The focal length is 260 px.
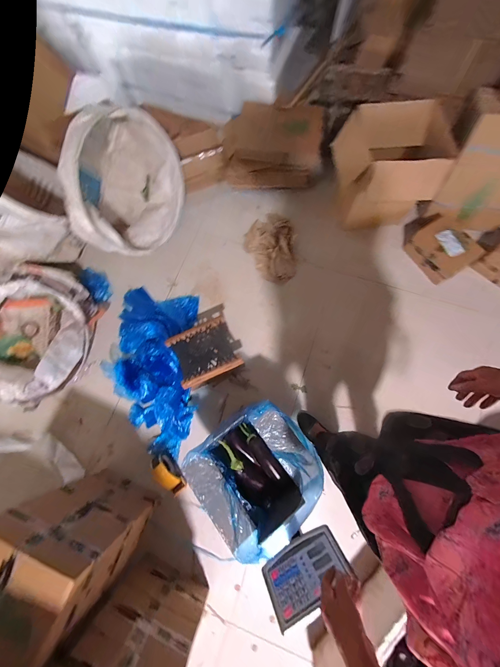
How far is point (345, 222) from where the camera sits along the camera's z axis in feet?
4.390

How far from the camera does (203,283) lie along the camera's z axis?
4.376 ft

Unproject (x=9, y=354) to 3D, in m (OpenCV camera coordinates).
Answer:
(-1.185, 0.103, 1.262)

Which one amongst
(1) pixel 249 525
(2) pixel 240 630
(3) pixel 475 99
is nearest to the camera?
(1) pixel 249 525

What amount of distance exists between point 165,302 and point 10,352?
79.7 cm

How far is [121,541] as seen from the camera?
0.790m

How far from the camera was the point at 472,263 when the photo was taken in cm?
124.0

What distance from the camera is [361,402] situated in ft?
3.812

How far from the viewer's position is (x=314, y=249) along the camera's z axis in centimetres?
133.5

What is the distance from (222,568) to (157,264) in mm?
1398

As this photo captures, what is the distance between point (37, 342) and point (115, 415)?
536mm

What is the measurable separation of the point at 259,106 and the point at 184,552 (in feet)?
7.087

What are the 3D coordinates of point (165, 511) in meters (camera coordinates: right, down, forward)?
(-0.359, 0.757, 1.091)

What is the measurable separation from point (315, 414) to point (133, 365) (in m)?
0.867

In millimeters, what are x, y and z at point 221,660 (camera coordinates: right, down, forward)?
(-105, 1192, 935)

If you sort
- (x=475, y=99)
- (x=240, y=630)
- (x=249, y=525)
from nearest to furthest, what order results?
(x=249, y=525) → (x=240, y=630) → (x=475, y=99)

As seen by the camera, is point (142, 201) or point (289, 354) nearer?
point (289, 354)

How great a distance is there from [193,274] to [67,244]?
619 millimetres

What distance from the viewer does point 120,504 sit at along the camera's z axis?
90.4cm

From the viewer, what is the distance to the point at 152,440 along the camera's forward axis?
116.3 centimetres

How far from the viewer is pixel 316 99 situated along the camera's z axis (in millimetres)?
1625

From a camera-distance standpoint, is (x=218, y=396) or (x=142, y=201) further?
(x=142, y=201)
